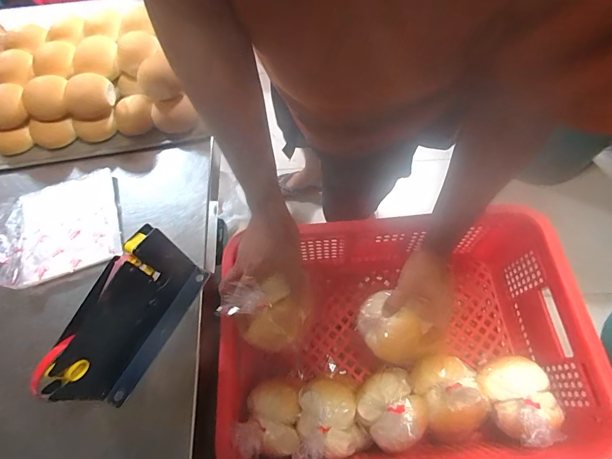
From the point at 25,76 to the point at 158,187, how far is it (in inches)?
13.47

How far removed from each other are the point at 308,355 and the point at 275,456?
21.2 cm

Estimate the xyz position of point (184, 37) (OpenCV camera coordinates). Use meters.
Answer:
(-0.118, -0.186, 0.337)

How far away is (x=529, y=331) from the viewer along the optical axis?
1.929ft

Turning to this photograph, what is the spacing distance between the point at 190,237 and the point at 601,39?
20.93 inches

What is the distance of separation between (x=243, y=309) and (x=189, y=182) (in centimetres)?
31.8

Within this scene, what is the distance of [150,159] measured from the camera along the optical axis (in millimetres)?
649

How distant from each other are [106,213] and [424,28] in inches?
21.94

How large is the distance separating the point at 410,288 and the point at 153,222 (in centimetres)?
43.3

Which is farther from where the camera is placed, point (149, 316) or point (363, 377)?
point (363, 377)

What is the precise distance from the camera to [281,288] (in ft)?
1.518

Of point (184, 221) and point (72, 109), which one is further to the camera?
point (72, 109)

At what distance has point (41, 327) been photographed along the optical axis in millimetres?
535

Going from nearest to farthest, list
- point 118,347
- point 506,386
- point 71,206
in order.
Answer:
1. point 118,347
2. point 506,386
3. point 71,206

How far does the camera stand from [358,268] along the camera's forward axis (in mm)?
727

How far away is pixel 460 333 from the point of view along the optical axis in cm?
67.0

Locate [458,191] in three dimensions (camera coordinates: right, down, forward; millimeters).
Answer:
(210, -52, 478)

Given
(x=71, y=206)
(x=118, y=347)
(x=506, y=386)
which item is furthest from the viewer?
(x=71, y=206)

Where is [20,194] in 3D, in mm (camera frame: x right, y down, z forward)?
(-516, -64, 630)

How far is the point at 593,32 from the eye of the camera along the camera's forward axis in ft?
0.771

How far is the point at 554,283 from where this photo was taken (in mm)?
530

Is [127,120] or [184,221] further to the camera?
[127,120]

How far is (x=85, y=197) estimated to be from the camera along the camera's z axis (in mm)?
619
